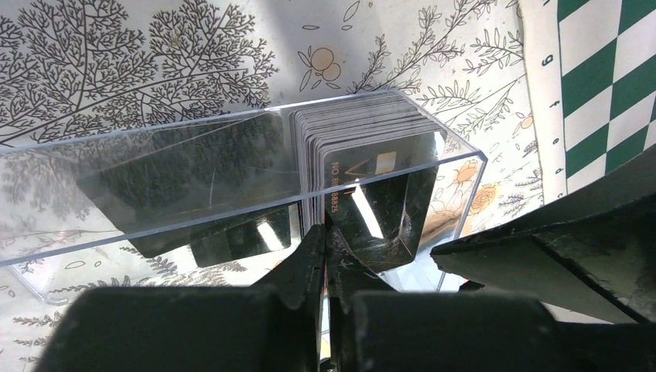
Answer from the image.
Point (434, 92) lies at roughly 17.4 centimetres from the camera.
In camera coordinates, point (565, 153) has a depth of 24.8 centimetres.
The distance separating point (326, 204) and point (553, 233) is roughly 7.7 centimetres.
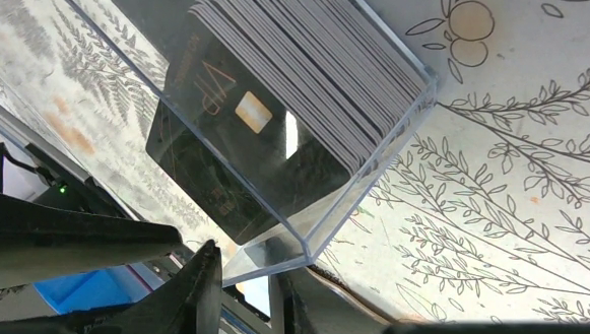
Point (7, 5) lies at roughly 27.7 centimetres from the camera.
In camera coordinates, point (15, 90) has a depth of 40.9 centimetres.
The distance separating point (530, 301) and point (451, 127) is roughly 7.1 centimetres.
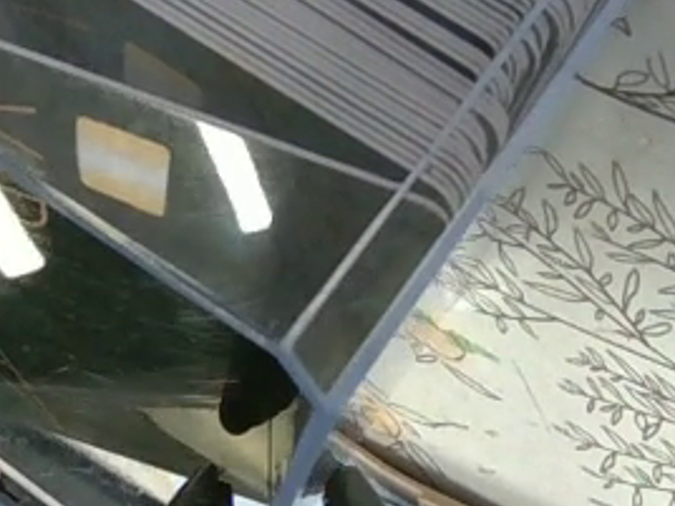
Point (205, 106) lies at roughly 9.2 centimetres from the camera.
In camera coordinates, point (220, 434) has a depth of 12.6 centimetres.
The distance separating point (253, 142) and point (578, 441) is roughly 11.3 centimetres.
